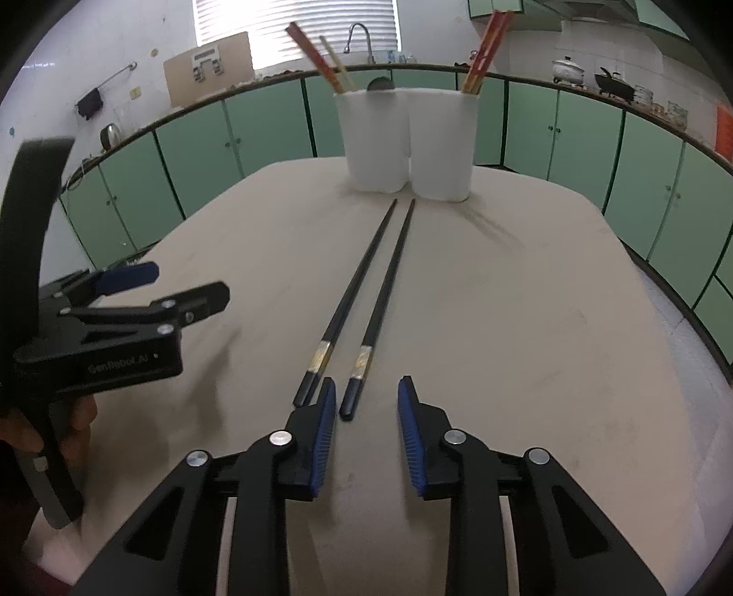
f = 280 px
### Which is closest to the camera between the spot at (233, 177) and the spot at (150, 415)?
The spot at (150, 415).

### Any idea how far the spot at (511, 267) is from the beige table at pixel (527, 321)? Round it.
6 cm.

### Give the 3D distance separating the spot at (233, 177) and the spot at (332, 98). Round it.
71 cm.

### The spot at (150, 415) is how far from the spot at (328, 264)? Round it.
17 cm.

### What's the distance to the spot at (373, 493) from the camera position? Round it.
10 cm.

